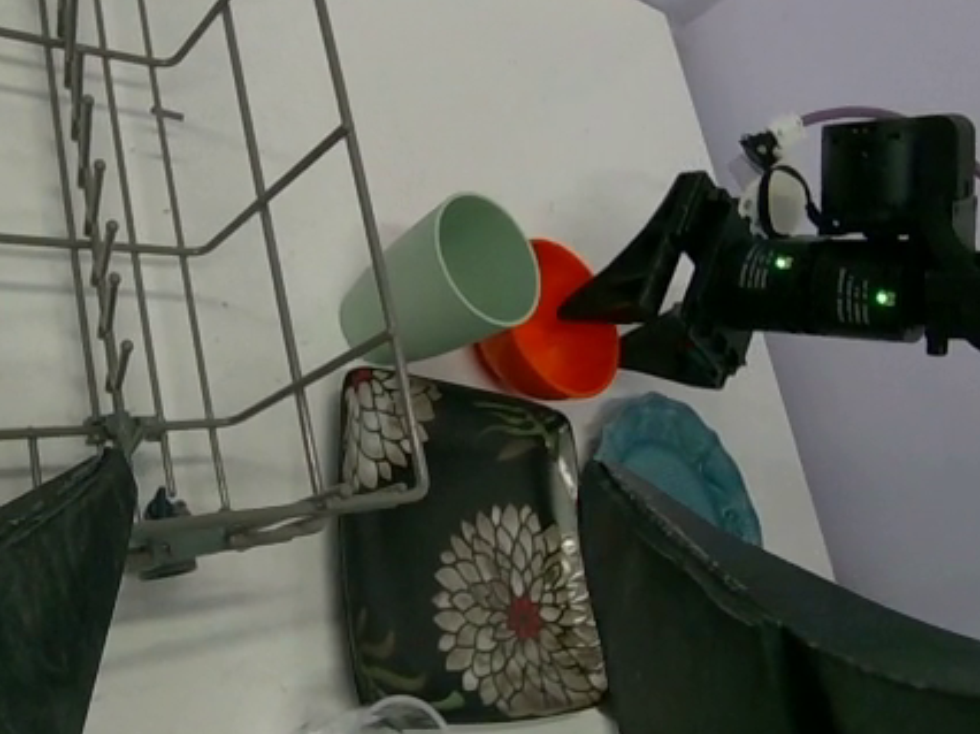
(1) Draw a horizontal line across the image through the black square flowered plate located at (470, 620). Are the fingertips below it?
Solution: No.
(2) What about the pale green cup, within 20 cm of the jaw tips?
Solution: No
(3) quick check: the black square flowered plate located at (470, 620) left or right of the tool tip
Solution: The lateral correction needed for the black square flowered plate is to the right.
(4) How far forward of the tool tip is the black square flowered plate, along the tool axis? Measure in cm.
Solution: To be level with the black square flowered plate, the gripper must still advance 13.8 cm.
